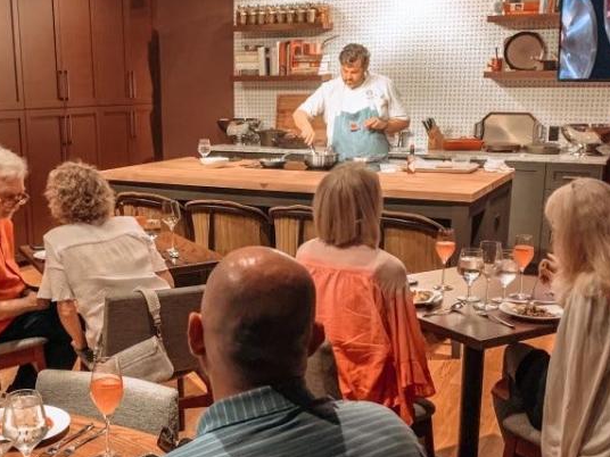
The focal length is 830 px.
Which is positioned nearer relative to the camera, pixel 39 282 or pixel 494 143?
pixel 39 282

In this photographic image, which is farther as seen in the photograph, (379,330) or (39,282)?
(39,282)

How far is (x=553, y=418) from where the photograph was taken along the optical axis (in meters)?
2.68

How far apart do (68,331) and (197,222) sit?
1.92m

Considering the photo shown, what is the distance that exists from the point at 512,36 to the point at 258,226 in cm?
363

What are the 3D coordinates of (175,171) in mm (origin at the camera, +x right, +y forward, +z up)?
(-922, 5942, 408)

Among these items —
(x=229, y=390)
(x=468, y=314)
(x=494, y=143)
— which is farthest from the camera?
(x=494, y=143)

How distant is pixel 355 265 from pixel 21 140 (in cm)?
520

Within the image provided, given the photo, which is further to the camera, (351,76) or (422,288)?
(351,76)

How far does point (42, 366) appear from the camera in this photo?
360cm

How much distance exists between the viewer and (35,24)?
7.27 meters

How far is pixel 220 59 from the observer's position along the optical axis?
8708 millimetres

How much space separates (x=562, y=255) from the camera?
104 inches

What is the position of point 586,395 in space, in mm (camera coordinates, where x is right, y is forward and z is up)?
(870, 2628, -519)

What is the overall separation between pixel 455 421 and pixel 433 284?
895 millimetres

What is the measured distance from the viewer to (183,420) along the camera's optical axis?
3.88 metres

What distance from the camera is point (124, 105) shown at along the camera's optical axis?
332 inches

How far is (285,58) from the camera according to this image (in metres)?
8.23

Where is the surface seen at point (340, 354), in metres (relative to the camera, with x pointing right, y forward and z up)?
(0.12, 2.87, -0.43)

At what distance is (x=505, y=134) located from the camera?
756 centimetres

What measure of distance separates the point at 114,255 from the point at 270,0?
225 inches

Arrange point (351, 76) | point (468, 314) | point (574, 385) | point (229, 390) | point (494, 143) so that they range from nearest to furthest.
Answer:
1. point (229, 390)
2. point (574, 385)
3. point (468, 314)
4. point (351, 76)
5. point (494, 143)

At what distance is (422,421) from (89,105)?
5.79m
